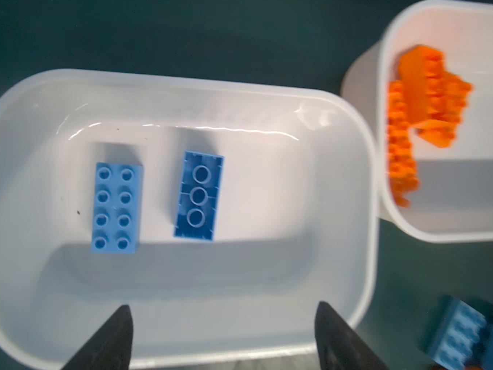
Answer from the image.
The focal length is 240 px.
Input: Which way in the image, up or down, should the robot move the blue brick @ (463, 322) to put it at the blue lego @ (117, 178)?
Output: Up.
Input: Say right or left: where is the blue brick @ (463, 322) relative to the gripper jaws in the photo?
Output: Right.
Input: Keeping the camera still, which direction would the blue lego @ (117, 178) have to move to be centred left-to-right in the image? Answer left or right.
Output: Right.
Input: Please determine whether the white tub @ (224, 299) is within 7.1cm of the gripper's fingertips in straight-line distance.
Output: No.
